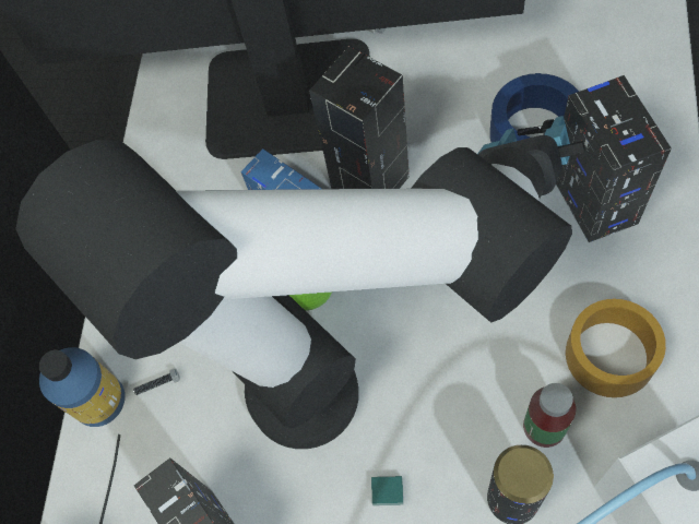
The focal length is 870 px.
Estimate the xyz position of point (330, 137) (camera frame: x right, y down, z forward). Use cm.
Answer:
(-2.1, -13.8, 96.8)

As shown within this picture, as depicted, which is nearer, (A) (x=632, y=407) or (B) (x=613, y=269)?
(A) (x=632, y=407)

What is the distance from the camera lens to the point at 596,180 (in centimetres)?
93.6

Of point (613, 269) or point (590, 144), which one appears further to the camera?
point (613, 269)

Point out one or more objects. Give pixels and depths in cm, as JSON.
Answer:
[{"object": "monitor", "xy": [230, 71], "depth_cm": 117.6}, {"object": "bottle", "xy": [81, 386], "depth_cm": 90.6}, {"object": "bolt", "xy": [157, 382], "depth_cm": 99.5}, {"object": "box", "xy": [611, 158], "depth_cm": 88.8}]

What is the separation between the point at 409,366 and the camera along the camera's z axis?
3.241ft

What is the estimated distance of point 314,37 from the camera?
47.21 inches

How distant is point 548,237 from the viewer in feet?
2.087

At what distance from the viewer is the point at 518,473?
79.6 cm

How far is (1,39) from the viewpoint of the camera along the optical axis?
89.59 inches

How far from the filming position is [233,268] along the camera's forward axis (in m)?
0.547

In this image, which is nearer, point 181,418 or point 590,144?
point 590,144

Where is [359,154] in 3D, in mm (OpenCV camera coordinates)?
(11, -117, 954)

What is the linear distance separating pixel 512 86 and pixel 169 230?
2.228ft

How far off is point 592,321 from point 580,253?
0.304ft

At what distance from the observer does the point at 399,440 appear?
95.3 cm

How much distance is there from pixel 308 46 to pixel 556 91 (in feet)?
1.101

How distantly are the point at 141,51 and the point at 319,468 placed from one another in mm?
537
